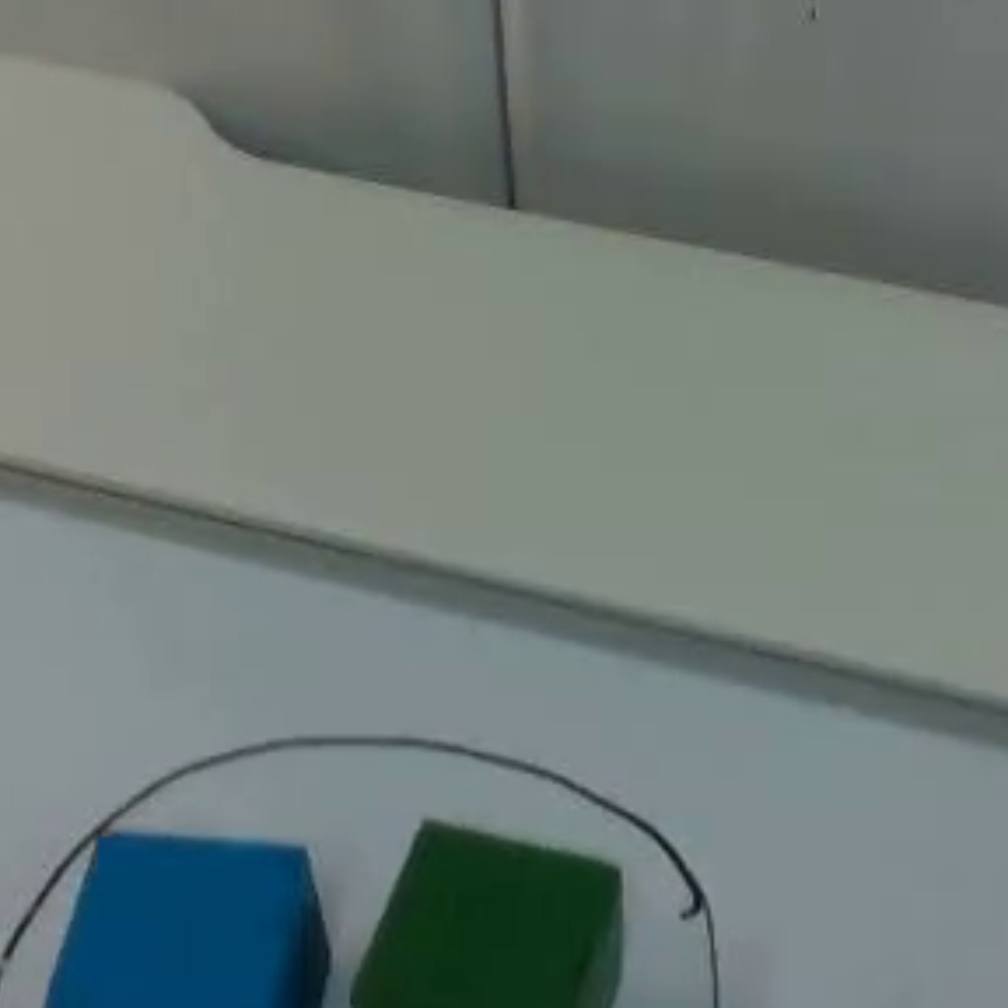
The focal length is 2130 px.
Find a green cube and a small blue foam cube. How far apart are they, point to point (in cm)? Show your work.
Green cube: at (488, 981), depth: about 46.5 cm
Small blue foam cube: at (190, 964), depth: about 47.1 cm
Gap in the image plane: about 6.6 cm
Depth gap = 47.1 - 46.5 = 0.6 cm
Distance = sqrt(gap in the image plane^2 + depth gap^2) = sqrt(6.6^2 + 0.6^2) = 6.6 cm
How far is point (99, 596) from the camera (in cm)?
61.5
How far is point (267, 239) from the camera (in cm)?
72.9
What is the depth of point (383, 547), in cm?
62.6
